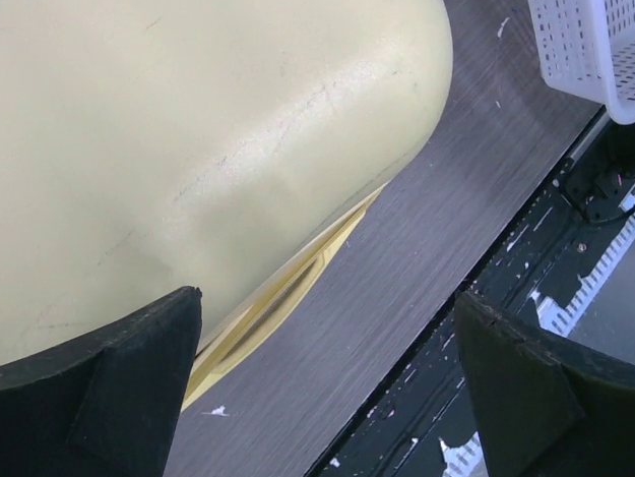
Find the distance between point (203, 257) and the camera. Reply in plain English.

172 mm.

Which is farther out, point (477, 136) or point (422, 64)? Reply in plain English.

I think point (477, 136).

Point (499, 287) vs point (96, 176), which is nearer the lens? Reply in plain English.

That's point (96, 176).

Compute the norm of the vector from point (227, 293) to point (422, 64). Reply in plain English.

Just about 138 mm.

Okay, how far behind point (227, 293) does point (422, 455) sit? Reply in plain English.

Approximately 251 mm.

